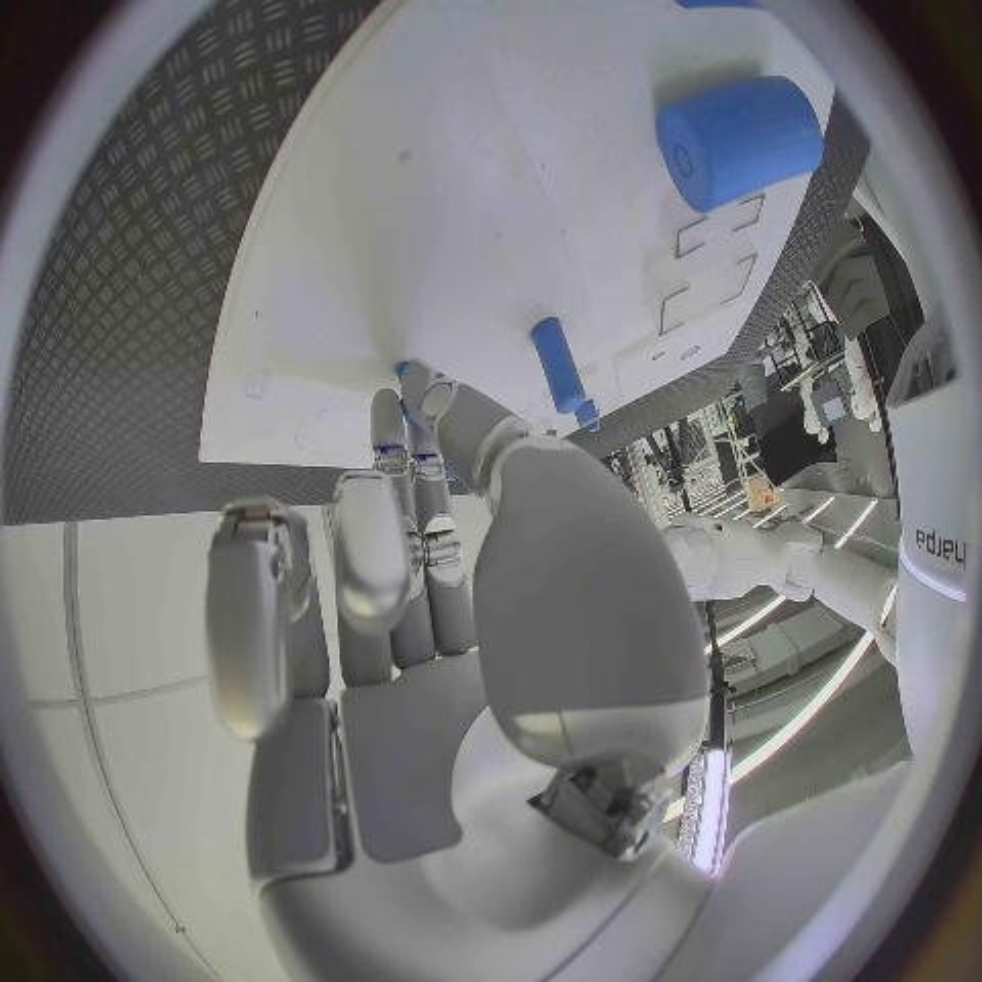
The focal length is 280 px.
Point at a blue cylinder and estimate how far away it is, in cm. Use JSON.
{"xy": [547, 336], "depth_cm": 13.0}
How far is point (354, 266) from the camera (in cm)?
8.2
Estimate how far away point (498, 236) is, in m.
0.09
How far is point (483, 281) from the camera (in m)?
0.11
